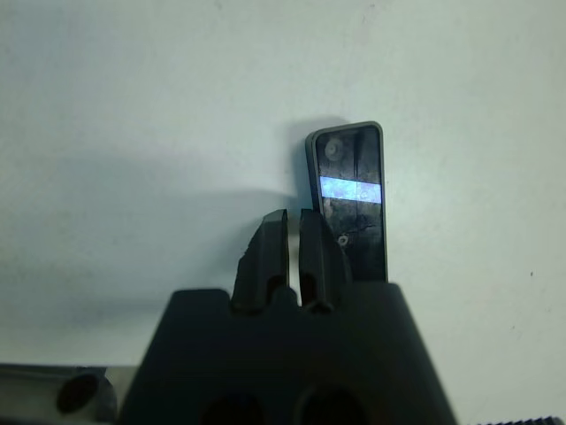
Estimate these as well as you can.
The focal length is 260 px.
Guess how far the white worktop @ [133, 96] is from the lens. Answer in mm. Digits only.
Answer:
94
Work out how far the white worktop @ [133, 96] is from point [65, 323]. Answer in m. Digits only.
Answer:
0.101
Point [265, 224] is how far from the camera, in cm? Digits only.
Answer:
9.8
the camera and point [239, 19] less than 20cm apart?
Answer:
Yes
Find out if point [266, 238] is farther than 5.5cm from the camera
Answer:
Yes
